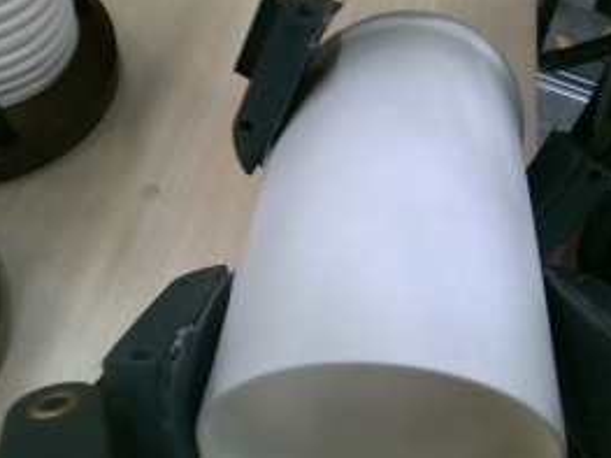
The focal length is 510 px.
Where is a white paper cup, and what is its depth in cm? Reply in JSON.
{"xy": [382, 435], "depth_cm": 6.8}
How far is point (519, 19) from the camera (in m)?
0.27
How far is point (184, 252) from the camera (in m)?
0.17
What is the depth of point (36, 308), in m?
0.15
